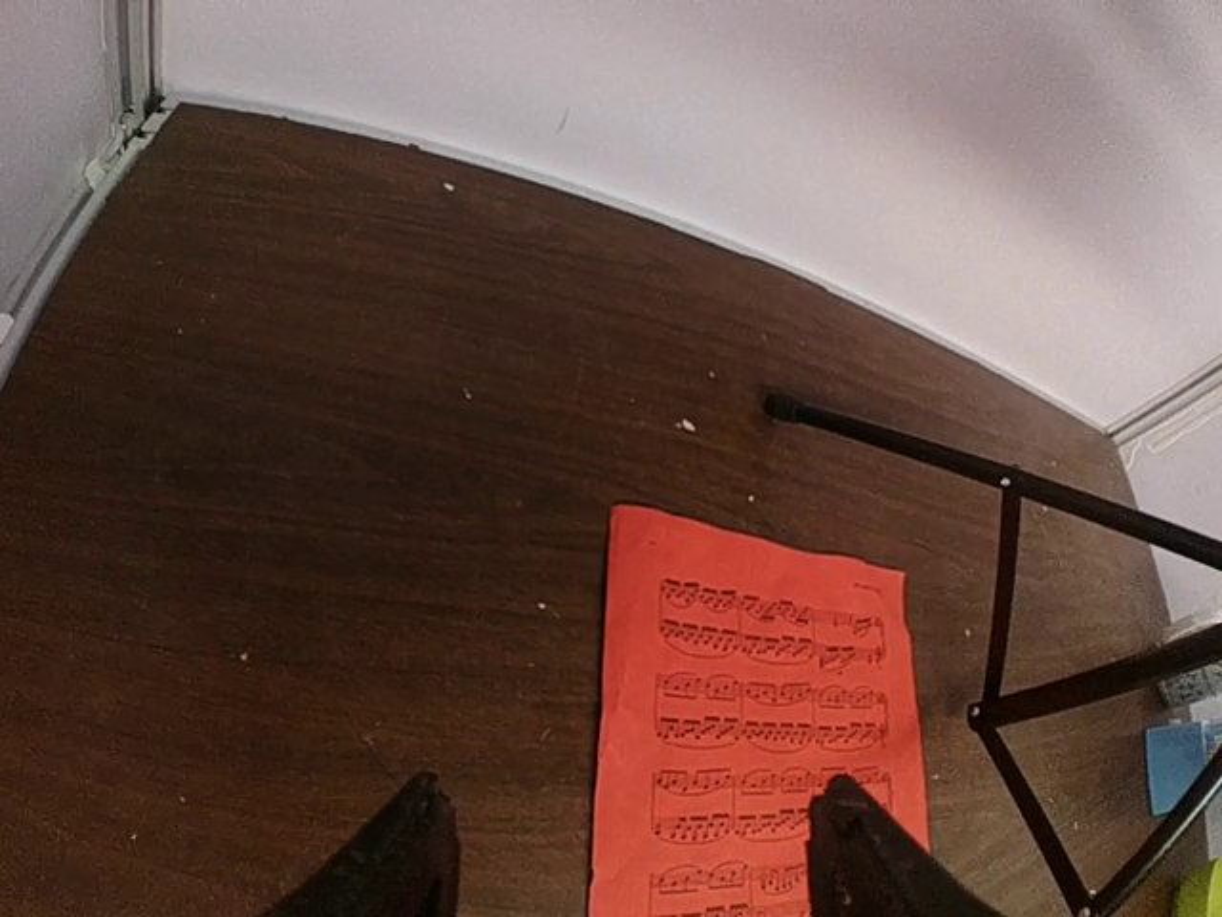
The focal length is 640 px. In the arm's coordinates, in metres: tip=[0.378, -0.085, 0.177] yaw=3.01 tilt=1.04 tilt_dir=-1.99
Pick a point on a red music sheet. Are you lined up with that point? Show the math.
Red music sheet: pixel (757, 658)
Going straight down, the gripper lands at: (449, 812)
Error right in the image ~ 0.149 m
Error up in the image ~ 0.083 m
Image right, in the arm's axes = (cos(yaw), sin(yaw)) = (cos(3.01), sin(3.01)) = (-0.991, 0.131)
Image up, in the arm's axes = (-sin(yaw), cos(yaw)) = (-0.131, -0.991)
Move = error right * image right + error up * image up = 0.149 * (-0.991, 0.131) + 0.083 * (-0.131, -0.991) = (-0.159, -0.063) m
New position = tip + move = (0.378, -0.085) + (-0.159, -0.063) = (0.219, -0.148) m
Distance to move = sqrt((-0.159)**2 + (-0.063)**2) = 0.171 m
Lined up (within 0.02 m)? 0.171 >= 0.02, so no
